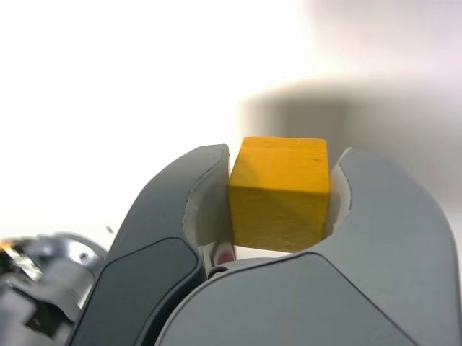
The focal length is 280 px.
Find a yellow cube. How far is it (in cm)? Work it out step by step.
Pixel: (279, 176)
Edge pixels: (229, 192), (328, 196)
Apparent size = sqrt((328 - 229)**2 + (196 - 192)**2) = 99 px
Real size ~ 3.6 cm
Depth = focal length * real size / apparent size = 280 * 3.6 / 99 = 10.2 cm
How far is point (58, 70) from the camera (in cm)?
22.7
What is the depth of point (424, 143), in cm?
19.4
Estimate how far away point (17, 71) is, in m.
0.237
